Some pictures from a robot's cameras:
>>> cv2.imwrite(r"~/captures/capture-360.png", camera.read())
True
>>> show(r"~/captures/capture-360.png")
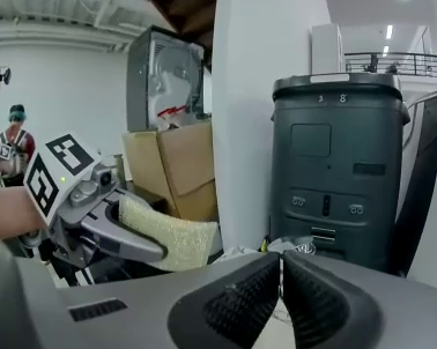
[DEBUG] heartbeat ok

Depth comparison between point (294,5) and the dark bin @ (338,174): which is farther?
point (294,5)

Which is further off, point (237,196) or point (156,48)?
point (156,48)

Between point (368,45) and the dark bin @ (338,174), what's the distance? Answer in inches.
241.2

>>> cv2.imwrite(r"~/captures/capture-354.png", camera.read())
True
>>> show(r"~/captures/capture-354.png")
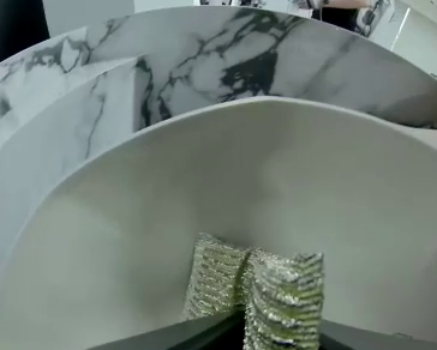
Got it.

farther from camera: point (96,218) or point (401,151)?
point (96,218)

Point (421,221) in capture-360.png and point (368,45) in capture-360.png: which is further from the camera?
point (368,45) in capture-360.png

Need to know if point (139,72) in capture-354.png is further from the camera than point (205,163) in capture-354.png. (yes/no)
yes

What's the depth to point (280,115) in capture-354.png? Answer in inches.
3.4

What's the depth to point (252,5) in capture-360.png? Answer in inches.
28.0

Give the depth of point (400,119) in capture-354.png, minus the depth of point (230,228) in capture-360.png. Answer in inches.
-30.6

